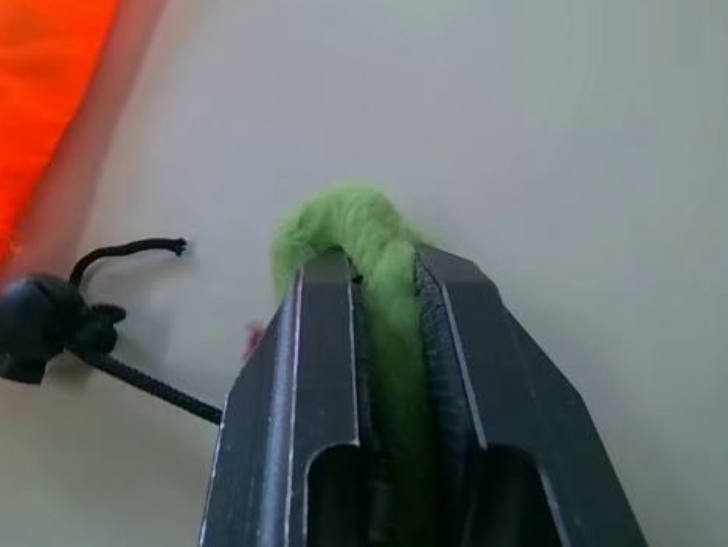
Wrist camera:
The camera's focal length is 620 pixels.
**Say how far the spot at pixel column 124, row 196 is from the black toggle at column 38, row 320. [centimetres]**
4.8

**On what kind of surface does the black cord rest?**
A plain, pale surface

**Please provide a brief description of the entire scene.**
A dark gripper holds a fuzzy, light green item between its two jaws above a pale surface. To the left lies a black cord with a rounded black fastener, and part of a bright orange item is visible in the upper left corner.

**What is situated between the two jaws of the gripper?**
A fuzzy green item

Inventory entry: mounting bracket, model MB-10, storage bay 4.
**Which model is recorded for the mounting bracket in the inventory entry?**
MB-10

**Distance from camera: which is greater, the spot at pixel column 174, row 229 or the black toggle at column 38, row 320?**
spot at pixel column 174, row 229

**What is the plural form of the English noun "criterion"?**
Criteria

**More than 6cm between the camera and the spot at pixel column 188, row 333? True or false?**
True.

